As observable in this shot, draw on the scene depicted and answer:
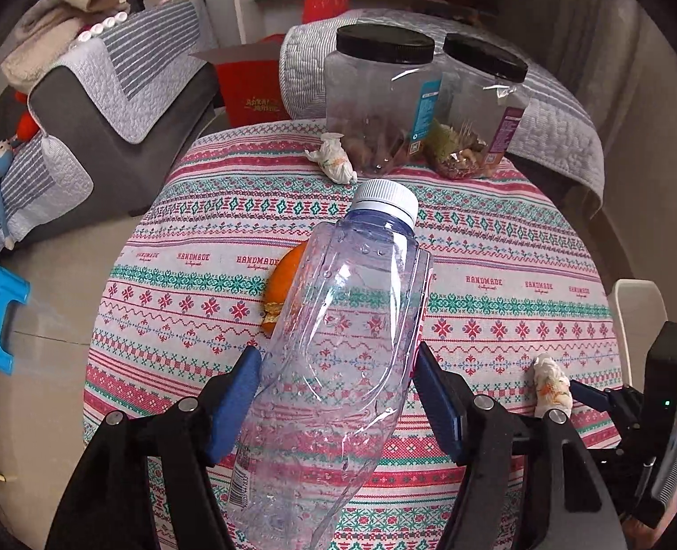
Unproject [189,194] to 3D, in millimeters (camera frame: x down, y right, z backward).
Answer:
(-99, -181, -288)

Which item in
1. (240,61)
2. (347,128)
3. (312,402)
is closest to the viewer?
(312,402)

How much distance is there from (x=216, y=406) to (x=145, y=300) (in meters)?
0.225

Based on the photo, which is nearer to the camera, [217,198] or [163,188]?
[217,198]

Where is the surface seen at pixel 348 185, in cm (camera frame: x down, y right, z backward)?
(-9.7, 1.0, -28.6)

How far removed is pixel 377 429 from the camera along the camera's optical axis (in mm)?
92

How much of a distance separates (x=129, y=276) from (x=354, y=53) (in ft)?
1.044

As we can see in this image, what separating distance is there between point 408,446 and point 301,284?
15.9 centimetres

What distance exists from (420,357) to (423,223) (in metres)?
0.185

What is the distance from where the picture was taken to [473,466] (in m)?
0.049

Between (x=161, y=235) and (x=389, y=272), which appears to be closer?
(x=389, y=272)

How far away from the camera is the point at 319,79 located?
1.044ft

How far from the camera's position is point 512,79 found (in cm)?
17.6

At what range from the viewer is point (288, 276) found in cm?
21.5

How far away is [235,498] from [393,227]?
14.4 centimetres

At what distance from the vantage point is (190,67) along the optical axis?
0.608 m

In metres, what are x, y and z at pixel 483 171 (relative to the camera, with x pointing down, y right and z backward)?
(-0.132, 0.185, -0.297)

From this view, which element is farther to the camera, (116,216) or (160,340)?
(116,216)

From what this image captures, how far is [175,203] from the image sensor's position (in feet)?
0.946

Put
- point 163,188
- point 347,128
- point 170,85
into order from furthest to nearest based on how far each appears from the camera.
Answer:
point 170,85
point 163,188
point 347,128

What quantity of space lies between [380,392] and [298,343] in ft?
0.118

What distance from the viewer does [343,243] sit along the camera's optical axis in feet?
0.355

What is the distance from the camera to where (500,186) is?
29.5 centimetres
